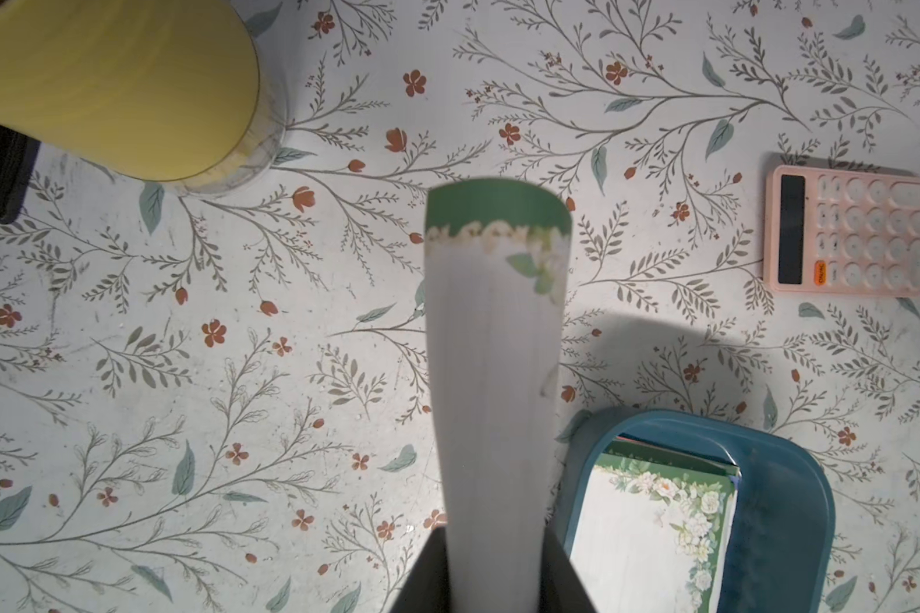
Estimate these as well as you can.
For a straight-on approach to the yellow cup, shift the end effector 14.1cm left and 10.2cm up.
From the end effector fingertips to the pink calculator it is 34.3cm.
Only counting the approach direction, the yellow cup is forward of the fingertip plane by 10.9cm.
